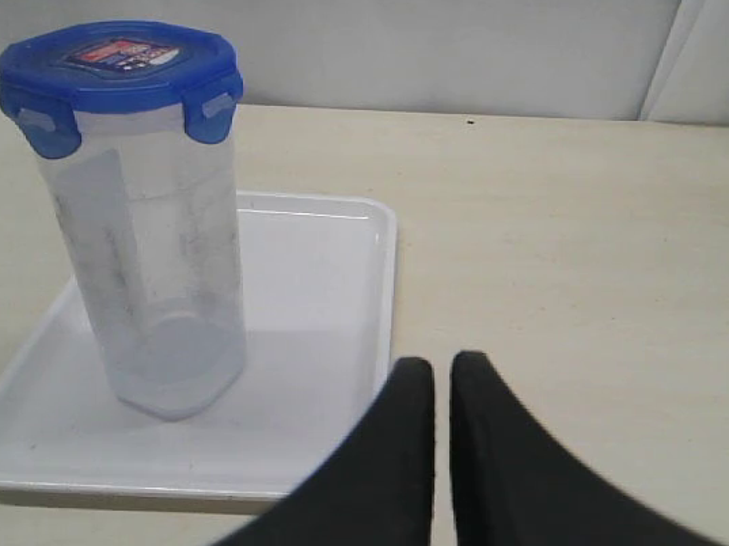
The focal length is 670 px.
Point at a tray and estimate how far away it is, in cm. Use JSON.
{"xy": [322, 357], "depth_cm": 39.1}
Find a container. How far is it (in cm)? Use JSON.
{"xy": [152, 260], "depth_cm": 28.2}
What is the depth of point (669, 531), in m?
0.06
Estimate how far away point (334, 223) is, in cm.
51.5
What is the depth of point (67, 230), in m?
0.27
